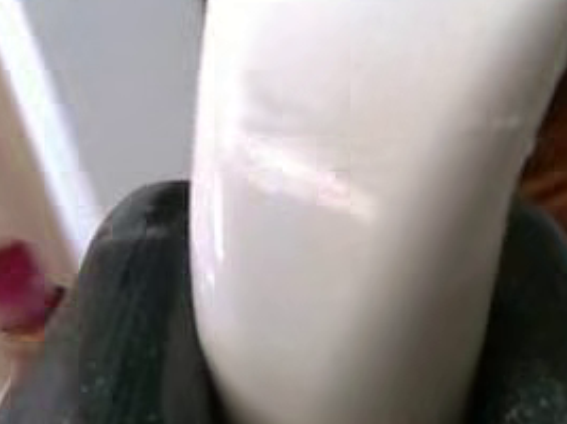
Prompt: Where along the depth axis is point x=18, y=1, counting from the camera? Answer in a sentence.
Response: Point x=18, y=1 sits 70 centimeters from the camera.

Prompt: Please give distance of point x=224, y=412 from point x=122, y=102. Answer in a sentence.
Response: Measured in 3D, the distance from point x=224, y=412 to point x=122, y=102 is 72 centimeters.

Prompt: Distance between point x=18, y=1 and point x=88, y=62 please
Answer in a sentence.
Response: distance from point x=18, y=1 to point x=88, y=62 is roughly 8 centimeters

